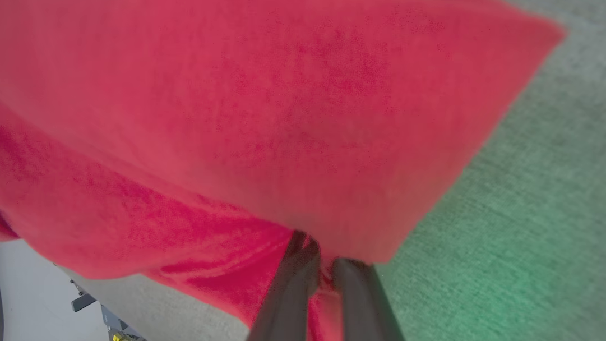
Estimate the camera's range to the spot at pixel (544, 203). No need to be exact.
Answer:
0.07 metres.
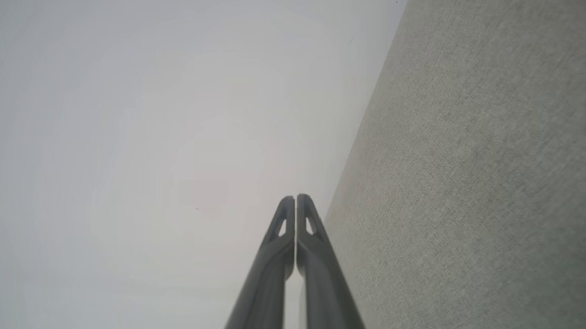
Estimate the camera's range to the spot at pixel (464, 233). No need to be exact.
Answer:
0.16 metres.
